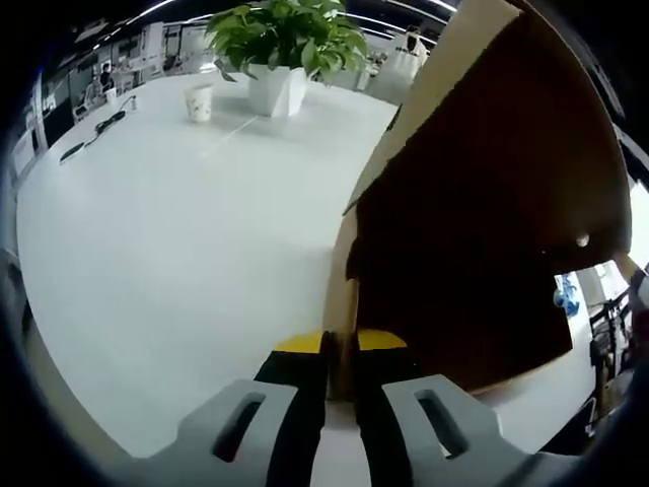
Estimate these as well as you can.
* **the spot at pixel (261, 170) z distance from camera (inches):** 11.4
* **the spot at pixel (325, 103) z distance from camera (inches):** 22.5
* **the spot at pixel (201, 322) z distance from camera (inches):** 5.8
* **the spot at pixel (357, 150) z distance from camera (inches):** 15.6
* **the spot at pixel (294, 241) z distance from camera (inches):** 8.8
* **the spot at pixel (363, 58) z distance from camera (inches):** 14.9
